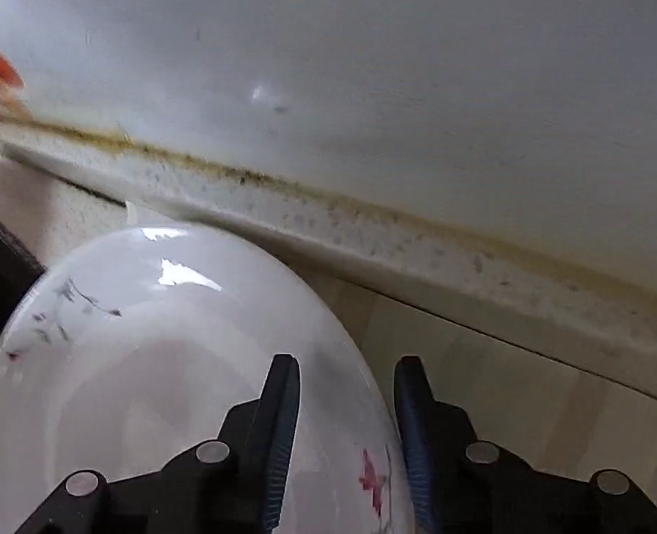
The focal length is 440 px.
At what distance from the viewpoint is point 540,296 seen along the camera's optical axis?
0.302 feet

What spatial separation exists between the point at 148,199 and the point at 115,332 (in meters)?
0.056

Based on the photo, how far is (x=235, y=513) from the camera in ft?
0.221

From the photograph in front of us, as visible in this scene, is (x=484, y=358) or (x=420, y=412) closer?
(x=420, y=412)

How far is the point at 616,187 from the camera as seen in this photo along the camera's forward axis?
2.30 inches

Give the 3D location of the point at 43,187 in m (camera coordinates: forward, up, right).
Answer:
(0.250, 0.052, -0.194)

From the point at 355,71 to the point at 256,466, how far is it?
0.238 feet

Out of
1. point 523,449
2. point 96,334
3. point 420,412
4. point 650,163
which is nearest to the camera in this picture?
point 650,163

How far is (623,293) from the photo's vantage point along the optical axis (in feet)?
0.275

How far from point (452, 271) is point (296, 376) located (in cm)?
4.7

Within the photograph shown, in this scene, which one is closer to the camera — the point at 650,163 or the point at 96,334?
the point at 650,163

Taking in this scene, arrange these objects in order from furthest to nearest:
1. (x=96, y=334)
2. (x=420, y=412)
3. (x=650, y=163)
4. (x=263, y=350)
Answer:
(x=96, y=334) > (x=263, y=350) > (x=420, y=412) > (x=650, y=163)

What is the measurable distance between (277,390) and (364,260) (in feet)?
0.132

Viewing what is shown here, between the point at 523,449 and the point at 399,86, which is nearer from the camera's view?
the point at 399,86

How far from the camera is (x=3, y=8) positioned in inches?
3.33

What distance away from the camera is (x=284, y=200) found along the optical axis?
0.403 ft

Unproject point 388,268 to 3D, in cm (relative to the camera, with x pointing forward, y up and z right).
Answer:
(11.1, 0.0, 1.5)

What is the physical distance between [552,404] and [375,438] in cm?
5.7

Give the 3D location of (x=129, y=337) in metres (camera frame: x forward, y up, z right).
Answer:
(0.163, -0.029, -0.080)

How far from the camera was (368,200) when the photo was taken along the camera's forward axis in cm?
10.9

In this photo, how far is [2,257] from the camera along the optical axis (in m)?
0.238

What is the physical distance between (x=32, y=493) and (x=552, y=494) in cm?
19.9

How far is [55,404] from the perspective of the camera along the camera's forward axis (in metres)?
0.160
